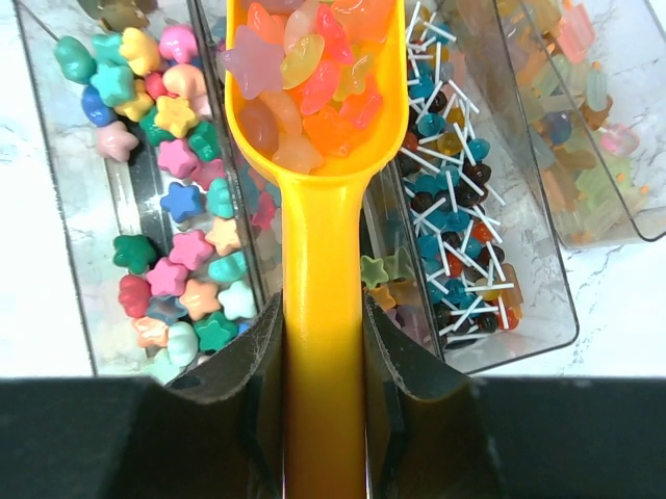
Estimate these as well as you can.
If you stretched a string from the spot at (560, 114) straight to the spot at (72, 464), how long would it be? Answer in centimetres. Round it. My estimate is 30 centimetres.
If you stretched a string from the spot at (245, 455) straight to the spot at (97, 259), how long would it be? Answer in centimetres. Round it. My estimate is 21 centimetres.
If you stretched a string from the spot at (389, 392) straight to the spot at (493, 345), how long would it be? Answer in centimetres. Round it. My estimate is 21 centimetres.
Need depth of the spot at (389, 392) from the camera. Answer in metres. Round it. Around 0.07 metres.
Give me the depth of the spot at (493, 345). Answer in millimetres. Roughly 261 millimetres from the viewpoint.
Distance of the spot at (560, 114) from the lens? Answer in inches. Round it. Roughly 10 inches from the viewpoint.
